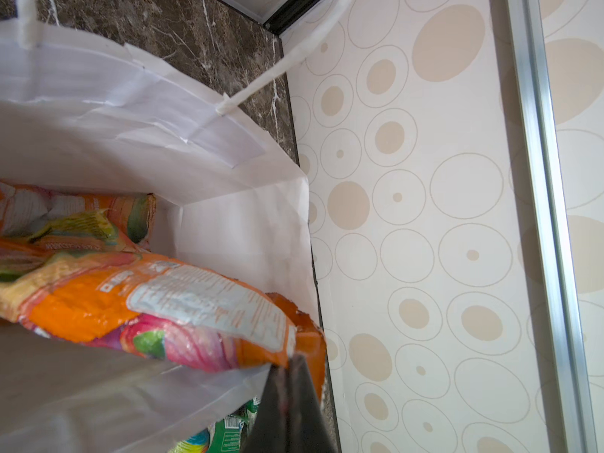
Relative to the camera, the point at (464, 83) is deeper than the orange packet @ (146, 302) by 336 mm.
